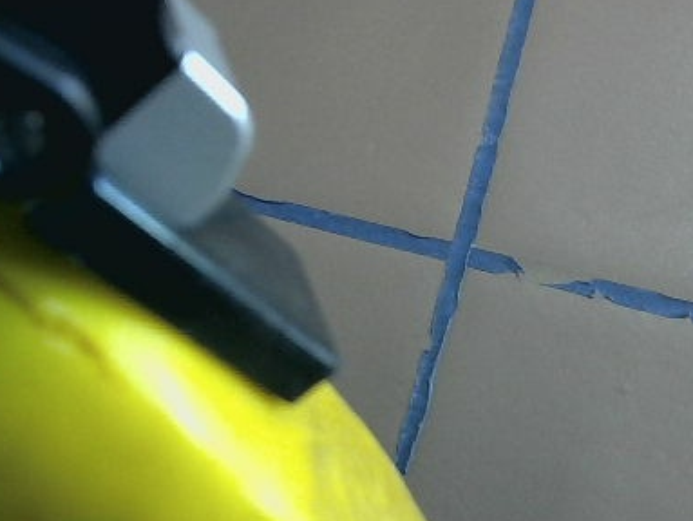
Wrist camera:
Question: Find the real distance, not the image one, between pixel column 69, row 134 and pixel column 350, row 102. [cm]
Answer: 35

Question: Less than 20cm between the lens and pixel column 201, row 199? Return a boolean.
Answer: True

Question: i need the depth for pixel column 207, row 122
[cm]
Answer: 8

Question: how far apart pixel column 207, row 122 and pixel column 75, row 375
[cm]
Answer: 3

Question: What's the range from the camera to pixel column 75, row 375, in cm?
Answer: 8

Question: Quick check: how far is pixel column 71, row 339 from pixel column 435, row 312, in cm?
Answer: 30

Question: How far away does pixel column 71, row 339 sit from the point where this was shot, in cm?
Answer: 8

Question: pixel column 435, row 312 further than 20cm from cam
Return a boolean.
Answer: True

